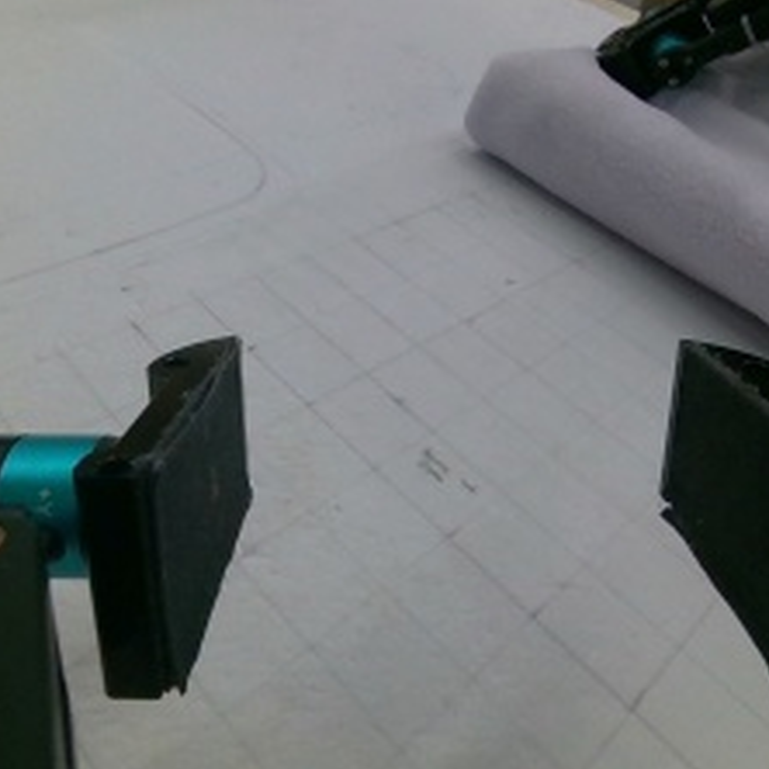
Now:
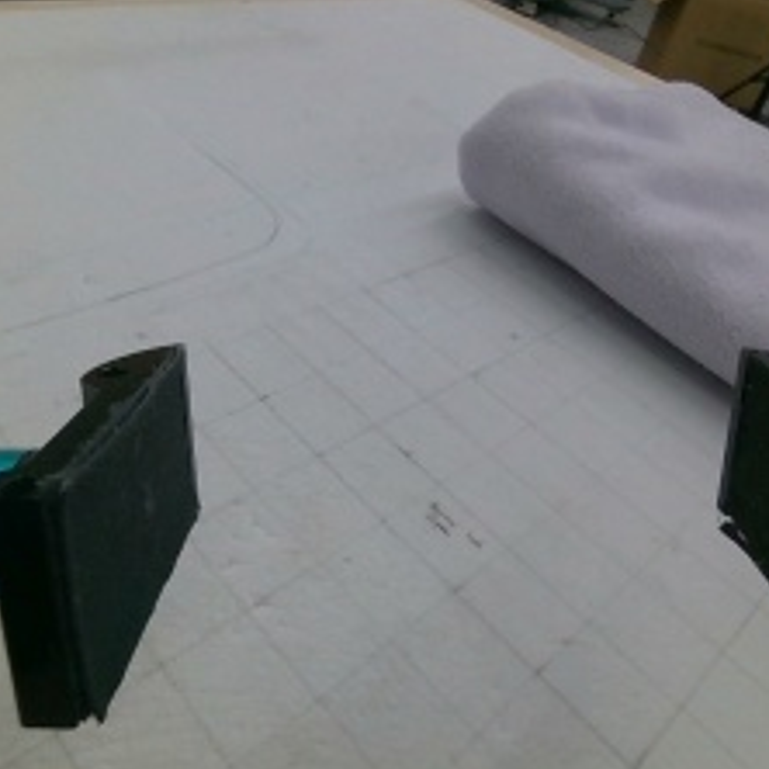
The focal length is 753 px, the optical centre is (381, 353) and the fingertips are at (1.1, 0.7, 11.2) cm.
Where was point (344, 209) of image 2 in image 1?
[334, 157]
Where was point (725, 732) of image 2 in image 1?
[725, 670]
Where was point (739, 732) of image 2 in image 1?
[739, 670]
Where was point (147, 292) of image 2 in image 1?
[131, 245]
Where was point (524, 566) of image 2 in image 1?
[520, 510]
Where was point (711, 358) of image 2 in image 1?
[732, 290]
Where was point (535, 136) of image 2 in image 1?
[545, 90]
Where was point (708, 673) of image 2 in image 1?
[707, 613]
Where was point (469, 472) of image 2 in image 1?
[463, 418]
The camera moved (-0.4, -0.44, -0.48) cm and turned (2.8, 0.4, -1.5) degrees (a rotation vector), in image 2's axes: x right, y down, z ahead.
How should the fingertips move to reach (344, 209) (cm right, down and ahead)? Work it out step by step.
In image 1: (334, 157)
Lens distortion: small
With the camera's turn undone = (334, 157) rotated by (-2.8, -0.4, 1.5) degrees = (334, 195)
Disparity in y = 195 - 209 = -14 px
Pixels from centre = 195 - 353 = -158 px
Depth = (focal length · move down - pixels from centre · move ahead) / disparity = (753 · (-0.44) - (-158) · (-0.48)) / (-14) = (-331.32 - 75.84) / (-14) = -407.16 / (-14) = 29.1 cm
Right of the camera = (x - centre x) · depth / focal length = (344 - 381) · 29.1 / 753 = -1.4 cm
Down from the camera = (y - centre y) · depth / focal length = (209 - 353) · 29.1 / 753 = -5.6 cm
Offset = (right, down, depth) - fingertips = (-1.4, -5.6, 29.1) - (1.1, 0.7, 11.2) = (-2.5, -6.3, 17.9) cm
Between the fingers? no
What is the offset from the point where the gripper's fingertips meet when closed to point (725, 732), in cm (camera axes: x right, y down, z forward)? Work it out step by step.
In image 1: (725, 670)
Lens distortion: small
With the camera's turn undone = (725, 670) rotated by (-2.8, -0.4, 1.5) degrees = (717, 722)
Disparity in y = 722 - 732 = -10 px
Pixels from centre = 722 - 353 = 369 px
Depth = (focal length · move down - pixels from centre · move ahead) / disparity = (753 · (-0.44) - 369 · (-0.48)) / (-10) = (-331.32 - (-177.12)) / (-10) = -154.2 / (-10) = 15.4 cm
Right of the camera = (x - centre x) · depth / focal length = (725 - 381) · 15.4 / 753 = 7.0 cm
Down from the camera = (y - centre y) · depth / focal length = (732 - 353) · 15.4 / 753 = 7.8 cm
Offset = (right, down, depth) - fingertips = (7.0, 7.8, 15.4) - (1.1, 0.7, 11.2) = (5.9, 7.1, 4.2) cm
Between the fingers? no
